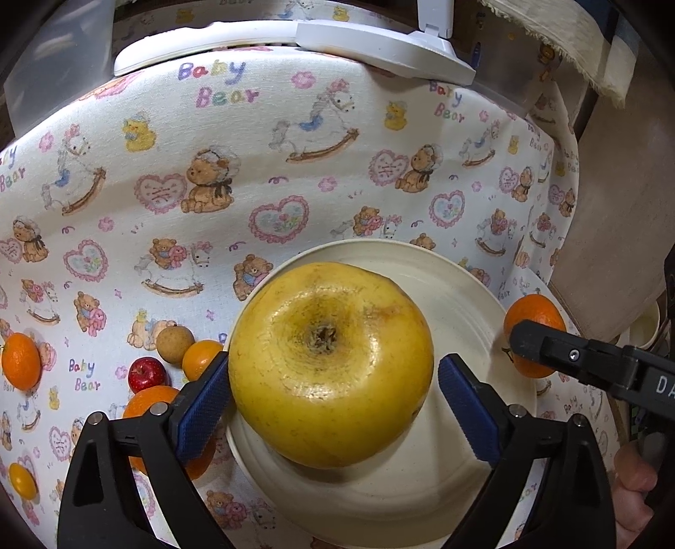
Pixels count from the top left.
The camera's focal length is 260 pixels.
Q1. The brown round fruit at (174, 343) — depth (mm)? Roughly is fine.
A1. 122

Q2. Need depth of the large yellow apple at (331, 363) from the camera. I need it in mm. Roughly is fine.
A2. 76

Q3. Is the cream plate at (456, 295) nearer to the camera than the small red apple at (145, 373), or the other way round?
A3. small red apple

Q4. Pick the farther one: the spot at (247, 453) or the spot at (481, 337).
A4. spot at (481, 337)

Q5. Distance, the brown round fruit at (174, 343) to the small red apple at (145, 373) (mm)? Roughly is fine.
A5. 26

